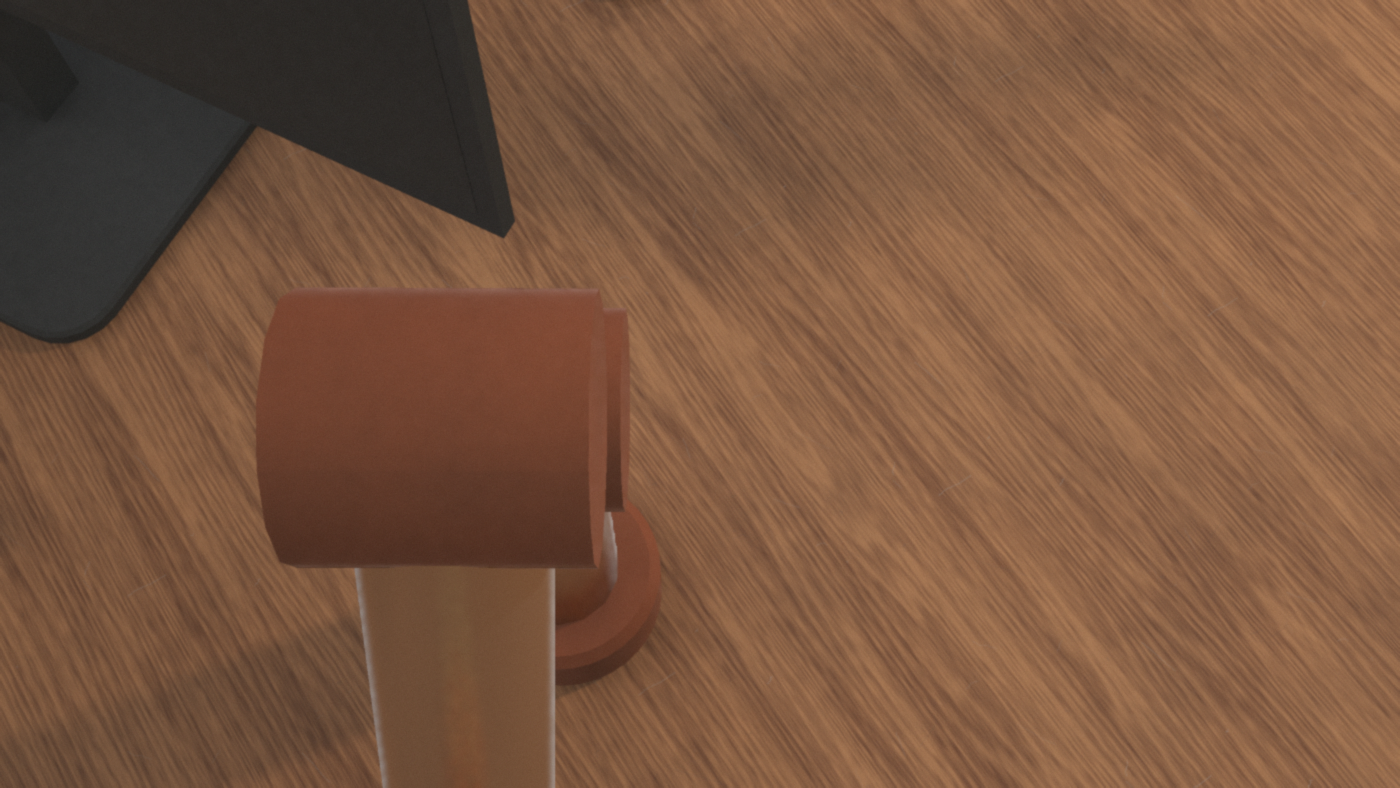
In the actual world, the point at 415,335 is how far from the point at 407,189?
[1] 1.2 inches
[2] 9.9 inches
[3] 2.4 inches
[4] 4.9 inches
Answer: [2]
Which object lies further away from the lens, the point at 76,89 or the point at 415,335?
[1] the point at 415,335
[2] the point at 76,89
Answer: [2]
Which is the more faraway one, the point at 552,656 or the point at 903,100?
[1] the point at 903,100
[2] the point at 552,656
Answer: [1]
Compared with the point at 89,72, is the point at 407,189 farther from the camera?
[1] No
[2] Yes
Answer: [1]
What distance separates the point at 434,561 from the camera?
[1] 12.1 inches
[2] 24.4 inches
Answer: [1]
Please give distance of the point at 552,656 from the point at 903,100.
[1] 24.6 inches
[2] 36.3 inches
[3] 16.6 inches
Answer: [3]
